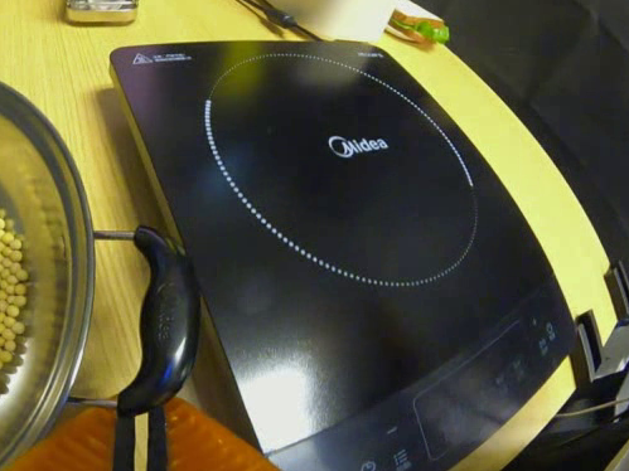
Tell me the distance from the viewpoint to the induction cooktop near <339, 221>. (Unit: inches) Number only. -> 8.4
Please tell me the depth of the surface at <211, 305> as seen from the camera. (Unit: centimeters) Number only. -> 16.4
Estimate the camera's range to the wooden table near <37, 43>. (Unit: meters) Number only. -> 0.268
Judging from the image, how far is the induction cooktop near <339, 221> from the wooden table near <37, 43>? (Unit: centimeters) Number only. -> 32.6
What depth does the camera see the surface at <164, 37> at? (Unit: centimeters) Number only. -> 33.1
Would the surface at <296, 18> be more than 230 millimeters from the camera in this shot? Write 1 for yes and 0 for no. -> 1
